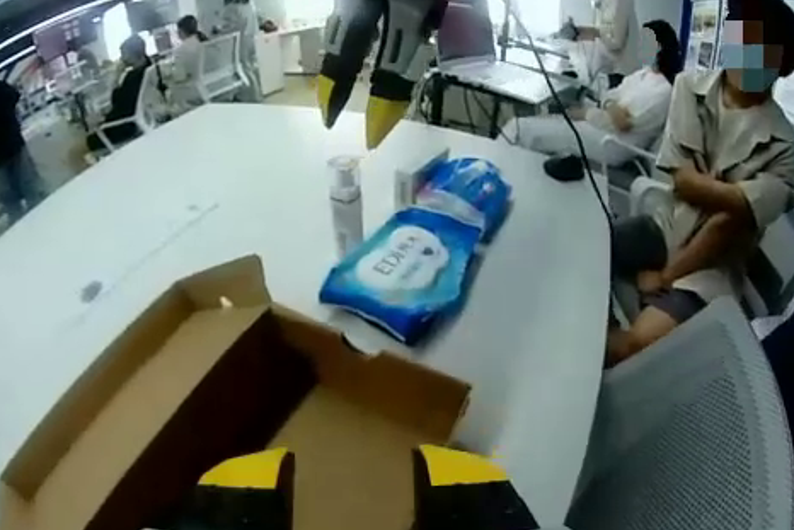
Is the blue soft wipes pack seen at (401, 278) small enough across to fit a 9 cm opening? no
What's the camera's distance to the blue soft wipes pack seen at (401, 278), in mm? Roughly 348 mm.
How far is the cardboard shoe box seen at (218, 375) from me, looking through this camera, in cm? Around 23.0 cm.
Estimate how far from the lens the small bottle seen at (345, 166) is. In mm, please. Roughly 348 mm.
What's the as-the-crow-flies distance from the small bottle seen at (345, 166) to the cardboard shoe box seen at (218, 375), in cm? They're about 23.4 cm apart.
